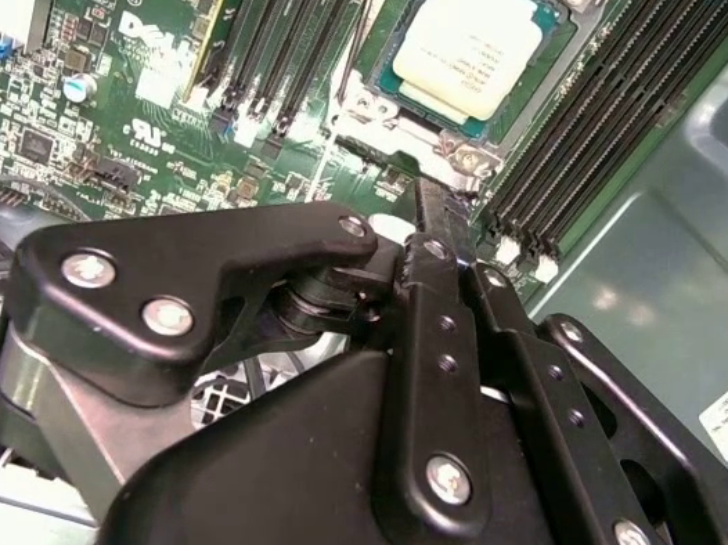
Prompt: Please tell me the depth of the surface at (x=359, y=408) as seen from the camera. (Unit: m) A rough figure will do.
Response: about 0.08 meters

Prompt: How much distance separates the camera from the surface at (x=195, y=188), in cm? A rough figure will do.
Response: about 23 centimeters

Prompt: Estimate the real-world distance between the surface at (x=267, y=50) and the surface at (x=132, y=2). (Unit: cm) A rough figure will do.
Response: about 5 centimeters

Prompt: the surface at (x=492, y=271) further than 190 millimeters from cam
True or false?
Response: false

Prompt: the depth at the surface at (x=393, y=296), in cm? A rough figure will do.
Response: about 11 centimeters

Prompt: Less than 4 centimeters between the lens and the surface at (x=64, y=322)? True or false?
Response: false

